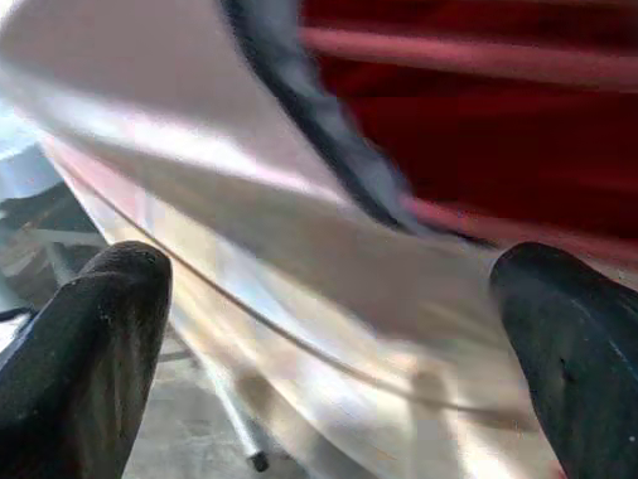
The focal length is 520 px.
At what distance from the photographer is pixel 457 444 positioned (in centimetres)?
16.8

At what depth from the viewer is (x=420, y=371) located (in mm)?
163

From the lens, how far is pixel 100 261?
3.27 inches

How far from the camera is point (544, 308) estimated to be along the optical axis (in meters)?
0.083

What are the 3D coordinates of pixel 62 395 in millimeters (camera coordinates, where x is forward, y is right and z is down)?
(57, -29, 18)

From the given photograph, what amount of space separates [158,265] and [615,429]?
0.246 feet

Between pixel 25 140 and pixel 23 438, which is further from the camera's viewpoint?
pixel 25 140

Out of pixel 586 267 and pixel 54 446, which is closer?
pixel 54 446

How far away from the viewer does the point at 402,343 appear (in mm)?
161

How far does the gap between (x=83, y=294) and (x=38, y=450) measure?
2.3 centimetres

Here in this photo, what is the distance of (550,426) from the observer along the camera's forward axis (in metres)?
0.082

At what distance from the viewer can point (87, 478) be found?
0.205 ft

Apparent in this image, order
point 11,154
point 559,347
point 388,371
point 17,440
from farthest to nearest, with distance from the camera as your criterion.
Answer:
point 11,154, point 388,371, point 559,347, point 17,440

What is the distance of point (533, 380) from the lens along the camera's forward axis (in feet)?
0.284

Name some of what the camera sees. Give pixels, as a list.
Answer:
- pale cloth (208,189)

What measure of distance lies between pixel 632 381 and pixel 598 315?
0.011 meters

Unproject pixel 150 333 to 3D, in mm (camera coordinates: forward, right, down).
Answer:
(88, -30, 16)

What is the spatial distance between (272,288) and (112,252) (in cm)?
10.1
